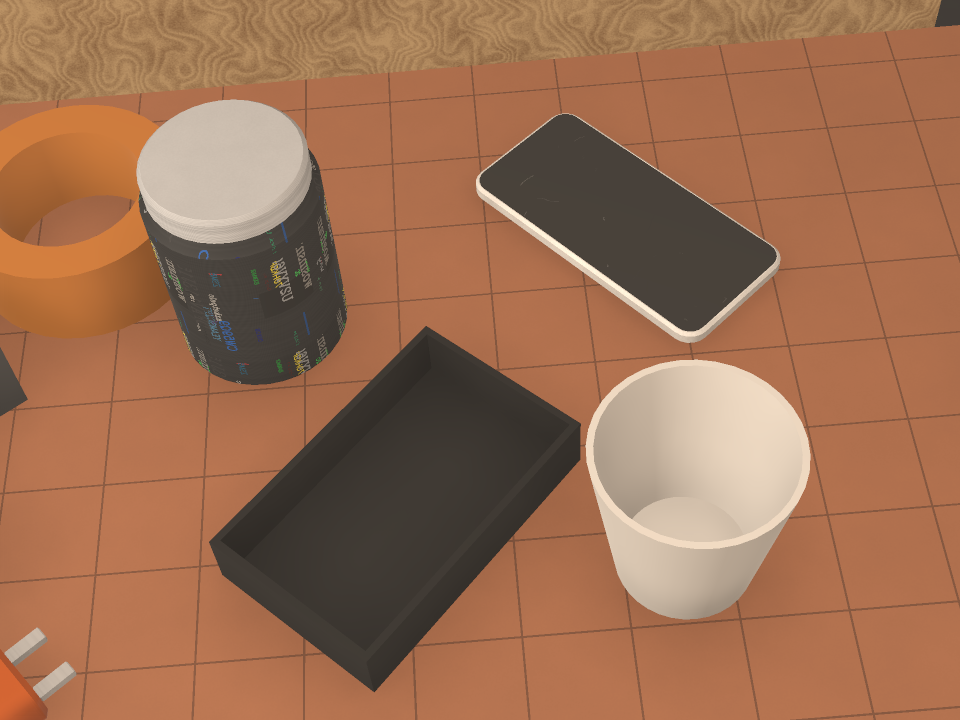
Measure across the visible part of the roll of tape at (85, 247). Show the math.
Real size ≈ 12.4 cm
Edge pixels: (85, 105), (85, 337)
Size in the image = 337 − 105 = 232 px
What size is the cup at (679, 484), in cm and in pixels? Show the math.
Real size ≈ 10.5 cm
Edge pixels: (622, 581), (747, 372)
Size in the image = √((747 − 622)² + (581 − 372)²) = 244 px
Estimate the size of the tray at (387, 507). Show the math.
Real size ≈ 14.8 cm
Edge pixels: (285, 623), (505, 376)
Size in the image = √((505 − 285)² + (623 − 376)²) = 331 px
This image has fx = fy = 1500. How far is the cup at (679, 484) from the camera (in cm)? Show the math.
Depth = focal length × real size ÷ size in the image = 1500 × 10.5 ÷ 244 = 64.5 cm
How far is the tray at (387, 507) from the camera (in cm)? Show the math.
Depth = focal length × real size ÷ size in the image = 1500 × 14.8 ÷ 331 = 67.1 cm
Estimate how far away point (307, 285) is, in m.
0.683
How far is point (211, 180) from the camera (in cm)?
64.5
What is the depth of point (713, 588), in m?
0.611
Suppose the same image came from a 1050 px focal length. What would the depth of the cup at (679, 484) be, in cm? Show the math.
Depth = focal length × real size ÷ size in the image = 1050 × 10.5 ÷ 244 = 45.2 cm
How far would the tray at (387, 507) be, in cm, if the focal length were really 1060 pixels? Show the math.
Depth = focal length × real size ÷ size in the image = 1060 × 14.8 ÷ 331 = 47.4 cm
